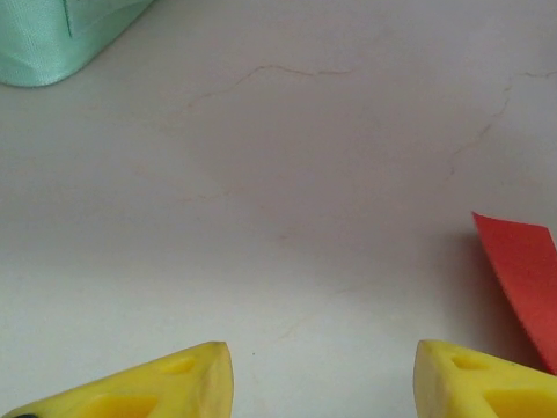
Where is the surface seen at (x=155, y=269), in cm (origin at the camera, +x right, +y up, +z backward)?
(-6.5, -3.2, -24.8)

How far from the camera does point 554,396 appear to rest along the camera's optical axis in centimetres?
6.6

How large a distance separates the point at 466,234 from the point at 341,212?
9.3 cm

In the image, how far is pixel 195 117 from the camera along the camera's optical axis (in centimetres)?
29.4

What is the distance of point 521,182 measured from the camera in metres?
0.342

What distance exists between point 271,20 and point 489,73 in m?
0.200

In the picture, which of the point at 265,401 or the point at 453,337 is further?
the point at 453,337

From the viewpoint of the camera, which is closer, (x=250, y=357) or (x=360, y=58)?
(x=250, y=357)

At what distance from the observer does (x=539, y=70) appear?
412 mm

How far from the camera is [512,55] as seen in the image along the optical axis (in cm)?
41.0

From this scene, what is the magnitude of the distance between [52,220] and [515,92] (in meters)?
0.376

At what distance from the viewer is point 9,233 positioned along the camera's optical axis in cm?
23.9

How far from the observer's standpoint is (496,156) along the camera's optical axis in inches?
13.67

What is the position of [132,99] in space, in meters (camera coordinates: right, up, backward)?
(-0.090, 0.069, -0.289)

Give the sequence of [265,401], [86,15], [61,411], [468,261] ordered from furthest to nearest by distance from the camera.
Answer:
[468,261] → [86,15] → [265,401] → [61,411]

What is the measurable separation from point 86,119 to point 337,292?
0.588 ft

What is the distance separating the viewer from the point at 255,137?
0.300 meters

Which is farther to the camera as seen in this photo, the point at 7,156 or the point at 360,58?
the point at 360,58

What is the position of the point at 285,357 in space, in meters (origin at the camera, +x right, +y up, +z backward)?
(0.004, -0.079, -0.245)

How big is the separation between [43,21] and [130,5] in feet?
0.230

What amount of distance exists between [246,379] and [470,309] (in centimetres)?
14.9

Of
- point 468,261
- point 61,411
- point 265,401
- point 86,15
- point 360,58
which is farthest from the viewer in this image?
point 360,58

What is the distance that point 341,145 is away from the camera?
0.314 metres
